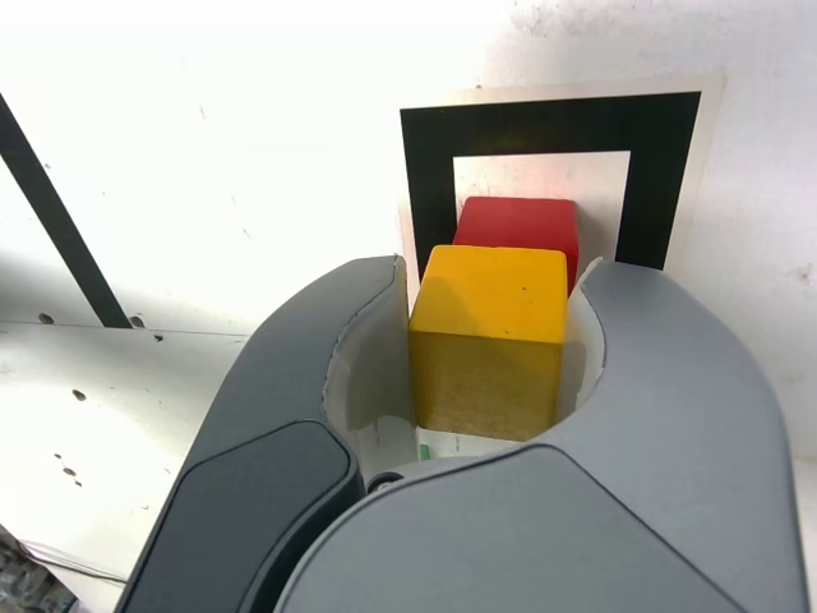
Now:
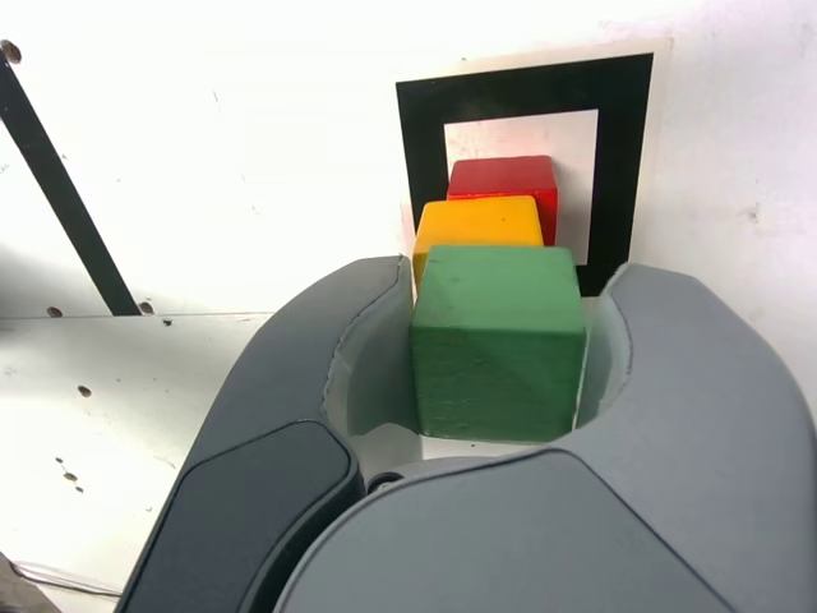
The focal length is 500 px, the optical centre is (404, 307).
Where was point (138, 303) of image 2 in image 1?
[129, 317]
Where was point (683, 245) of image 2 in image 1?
[718, 303]
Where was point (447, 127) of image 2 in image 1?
[456, 160]
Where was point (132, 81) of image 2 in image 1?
[114, 92]
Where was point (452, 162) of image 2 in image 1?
[461, 199]
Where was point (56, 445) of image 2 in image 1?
[54, 441]
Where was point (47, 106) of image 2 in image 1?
[28, 114]
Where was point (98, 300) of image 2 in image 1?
[89, 311]
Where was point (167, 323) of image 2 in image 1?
[159, 338]
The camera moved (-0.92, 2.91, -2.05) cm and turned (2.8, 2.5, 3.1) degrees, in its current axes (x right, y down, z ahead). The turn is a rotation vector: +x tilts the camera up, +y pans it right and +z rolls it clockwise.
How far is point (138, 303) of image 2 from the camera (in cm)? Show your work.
Same point in image 1: (129, 317)
Lens distortion: small
With the camera's turn undone = (129, 317) rotated by (-2.8, -2.5, -3.1) degrees = (101, 358)
Parallax in y = 358 - 303 = 55 px
Pixels from centre = 358 - 307 = 51 px
Depth = (focal length · move down - pixels from centre · move ahead) / parallax = (500 · 2.91 - 51 · (-2.05)) / 55 = (1455 - (-104.55)) / 55 = 1559.55 / 55 = 28.4 cm
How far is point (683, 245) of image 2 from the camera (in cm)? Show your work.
Same point in image 1: (718, 303)
Lens distortion: small
With the camera's turn undone = (718, 303) rotated by (-2.8, -2.5, -3.1) degrees = (688, 311)
Parallax in y = 311 - 245 = 66 px
Pixels from centre = 311 - 307 = 4 px
Depth = (focal length · move down - pixels from centre · move ahead) / parallax = (500 · 2.91 - 4 · (-2.05)) / 66 = (1455 - (-8.2)) / 66 = 1463.2 / 66 = 22.2 cm
